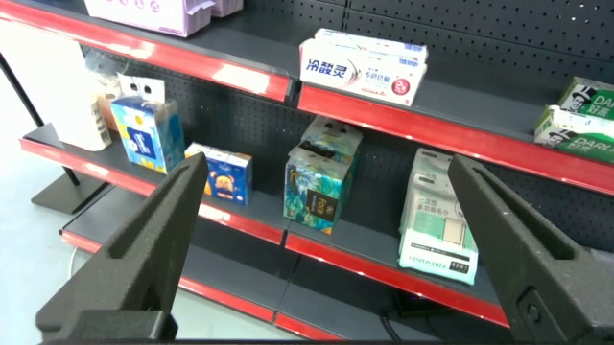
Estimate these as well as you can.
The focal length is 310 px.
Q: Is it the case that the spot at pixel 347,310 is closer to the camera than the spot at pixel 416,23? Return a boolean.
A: False
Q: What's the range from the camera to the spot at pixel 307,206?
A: Approx. 74.8 cm
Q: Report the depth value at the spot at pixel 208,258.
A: Approx. 107.7 cm
